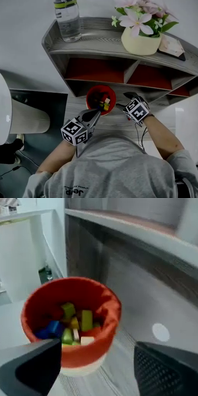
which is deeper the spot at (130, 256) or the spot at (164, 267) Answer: The spot at (130, 256).
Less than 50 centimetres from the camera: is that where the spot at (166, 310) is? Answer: Yep.
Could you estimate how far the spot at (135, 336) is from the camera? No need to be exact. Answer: 36 centimetres.
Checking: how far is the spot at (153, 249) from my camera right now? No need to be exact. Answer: 20 centimetres.
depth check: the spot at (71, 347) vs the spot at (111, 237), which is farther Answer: The spot at (111, 237).
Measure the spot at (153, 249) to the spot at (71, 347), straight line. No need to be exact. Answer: 22 centimetres.
